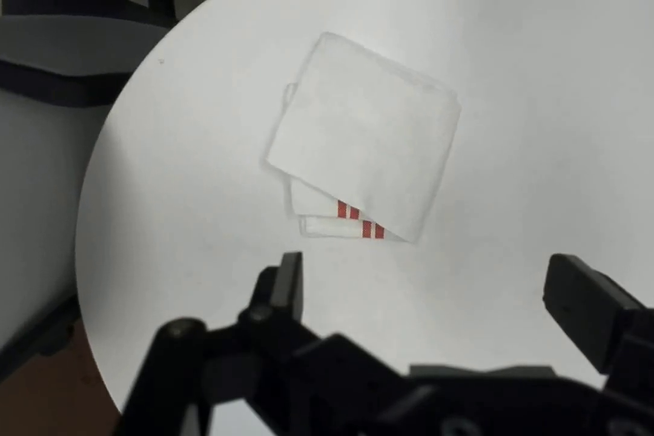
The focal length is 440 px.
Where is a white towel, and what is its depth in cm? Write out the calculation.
Position in the image: (364, 135)
Opposite edges: (285, 112), (442, 171)
Size in pixels = sqrt((442 - 285)^2 + (171 - 112)^2) = 168 px
Real size ≈ 17.8 cm
Distance = focal length * real size / size in pixels = 440 * 17.8 / 168 = 46.6 cm
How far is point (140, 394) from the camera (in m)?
0.09
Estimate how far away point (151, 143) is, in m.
0.53
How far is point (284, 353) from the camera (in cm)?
10.1
